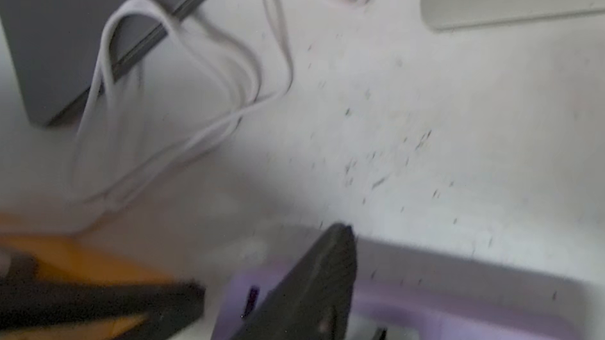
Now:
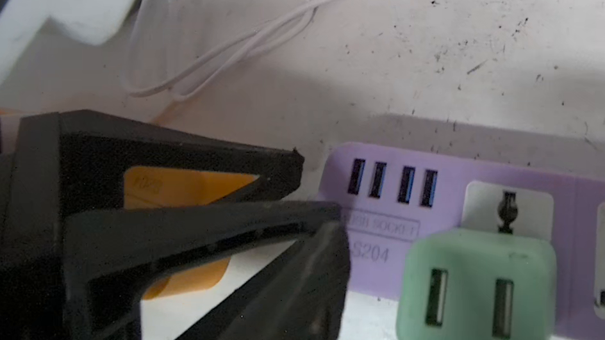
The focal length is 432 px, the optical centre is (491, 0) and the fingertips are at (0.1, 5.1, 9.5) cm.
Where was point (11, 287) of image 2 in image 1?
out of view
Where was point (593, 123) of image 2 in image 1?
[480, 243]
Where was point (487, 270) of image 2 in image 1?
out of view
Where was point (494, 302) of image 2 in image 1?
out of view
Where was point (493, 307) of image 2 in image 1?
out of view
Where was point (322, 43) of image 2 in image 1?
[246, 150]
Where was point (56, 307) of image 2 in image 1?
out of view
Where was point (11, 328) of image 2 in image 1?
out of view
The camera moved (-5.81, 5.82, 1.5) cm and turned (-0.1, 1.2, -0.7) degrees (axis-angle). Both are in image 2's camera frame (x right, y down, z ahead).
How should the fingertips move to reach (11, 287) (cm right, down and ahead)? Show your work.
Same point in image 1: out of view, so can't triangulate
Depth ≈ 8.8 cm
Right of the camera ≈ -9.8 cm
Down from the camera ≈ 5.5 cm
Offset = (right, down, depth) − fingertips = (-9.8, 5.5, 8.8) − (0.1, 5.1, 9.5) = (-9.9, 0.4, -0.7) cm
Between the fingers? no
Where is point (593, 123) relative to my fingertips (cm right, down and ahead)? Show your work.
Same point in image 1: (480, 243)
Lens distortion: small
Without the rotation = (480, 243) rotated by (0.1, -1.2, 0.7) degrees = (468, 242)
Disparity in x = 468 − 593 = -125 px
Pixels from centre = 468 − 491 = -23 px
Depth = (focal length × move right − pixels from centre × move ahead) ÷ disparity = (432 × (-5.81) − (-23) × 1.5) ÷ (-125) = (-2509.92 − (-34.5)) ÷ (-125) = -2475.42 ÷ (-125) = 19.8 cm
Right of the camera ≈ 4.7 cm
Down from the camera ≈ 5.3 cm
Offset = (right, down, depth) − fingertips = (4.7, 5.3, 19.8) − (0.1, 5.1, 9.5) = (4.6, 0.2, 10.3) cm
Between the fingers? no
